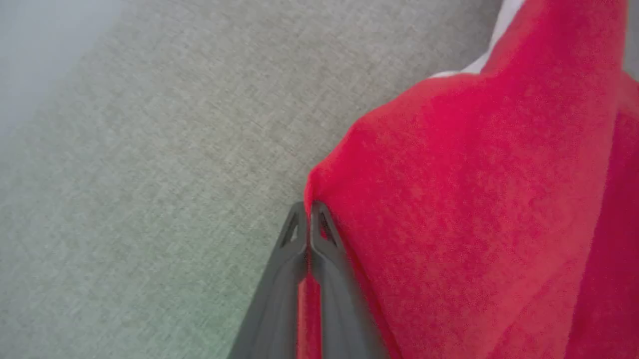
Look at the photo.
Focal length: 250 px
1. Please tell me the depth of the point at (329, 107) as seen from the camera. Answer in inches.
roughly 4.2 inches
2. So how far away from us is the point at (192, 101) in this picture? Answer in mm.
roughly 109 millimetres
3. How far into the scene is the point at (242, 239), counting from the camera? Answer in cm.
roughly 9.3 centimetres
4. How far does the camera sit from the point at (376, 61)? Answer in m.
roughly 0.111 metres
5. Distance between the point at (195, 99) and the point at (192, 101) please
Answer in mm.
roughly 2 millimetres
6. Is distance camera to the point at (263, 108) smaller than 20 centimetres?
yes
